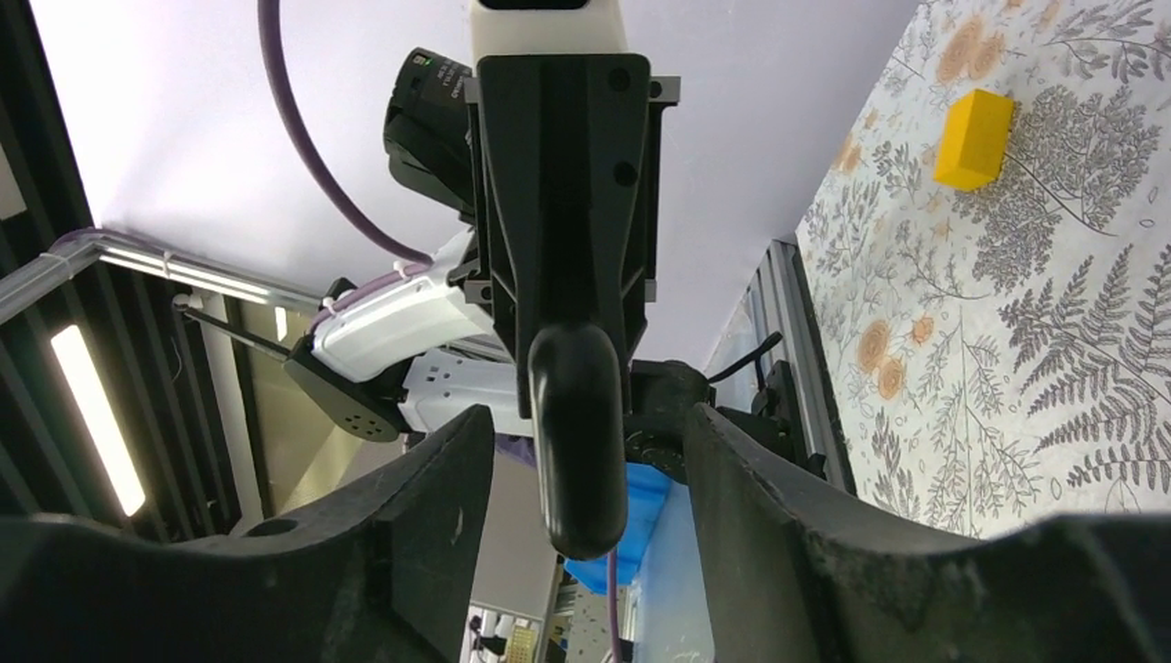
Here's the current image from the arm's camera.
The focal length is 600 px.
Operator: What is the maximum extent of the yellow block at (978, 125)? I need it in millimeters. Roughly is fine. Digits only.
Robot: 57
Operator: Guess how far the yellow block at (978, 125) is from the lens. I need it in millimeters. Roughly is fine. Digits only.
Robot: 345
